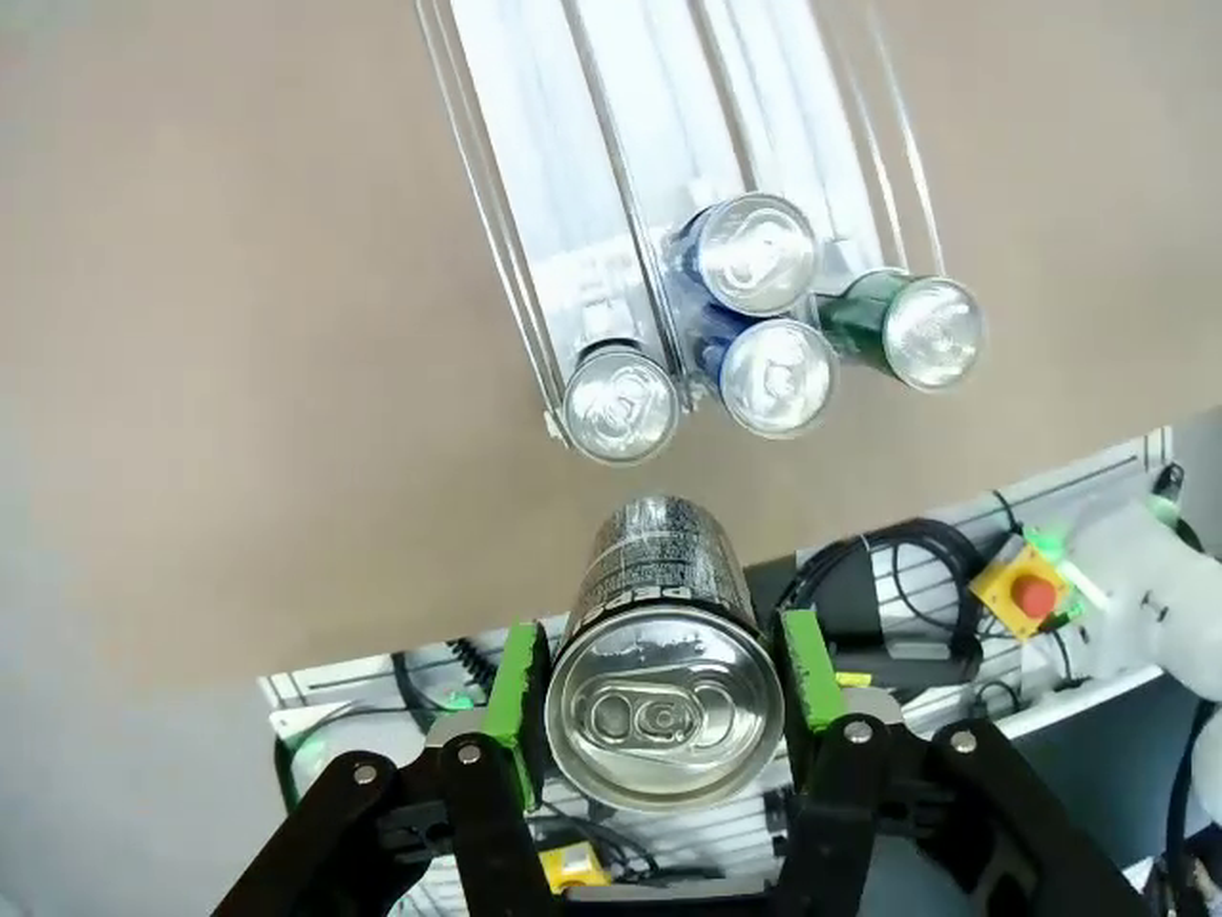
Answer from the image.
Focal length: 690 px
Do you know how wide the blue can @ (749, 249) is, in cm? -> 5.3
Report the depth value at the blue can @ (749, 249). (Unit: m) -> 0.273
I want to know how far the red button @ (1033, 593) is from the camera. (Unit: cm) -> 53.0
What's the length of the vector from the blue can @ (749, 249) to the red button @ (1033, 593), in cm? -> 45.7
